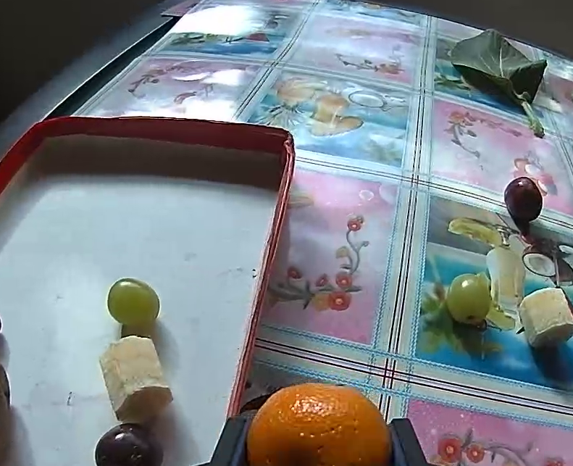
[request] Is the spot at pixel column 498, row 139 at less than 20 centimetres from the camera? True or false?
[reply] false
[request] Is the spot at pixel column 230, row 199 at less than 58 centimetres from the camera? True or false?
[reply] true
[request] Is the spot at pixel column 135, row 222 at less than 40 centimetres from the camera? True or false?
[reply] true
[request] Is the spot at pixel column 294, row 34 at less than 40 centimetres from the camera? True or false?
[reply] false
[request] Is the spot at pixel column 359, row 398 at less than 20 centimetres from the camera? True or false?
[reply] true
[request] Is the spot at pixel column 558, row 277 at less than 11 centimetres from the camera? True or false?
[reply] false
